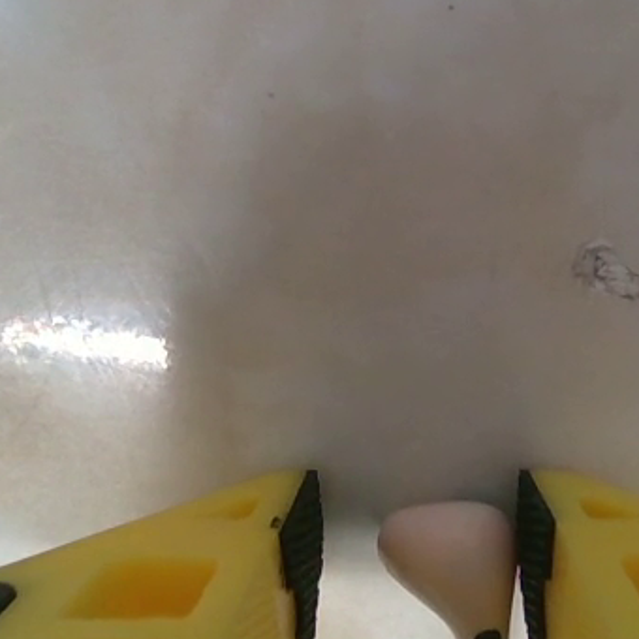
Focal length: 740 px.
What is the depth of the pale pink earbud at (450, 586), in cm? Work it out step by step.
Physical span ~ 1.3 cm
Edge pixels: (405, 586), (514, 586)
Span in pixels = 514 - 405 = 109 px
Distance = focal length * physical span / span in pixels = 740 * 1.3 / 109 = 8.8 cm
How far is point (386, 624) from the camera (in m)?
0.098
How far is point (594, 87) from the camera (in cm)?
7.6
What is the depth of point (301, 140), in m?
0.078
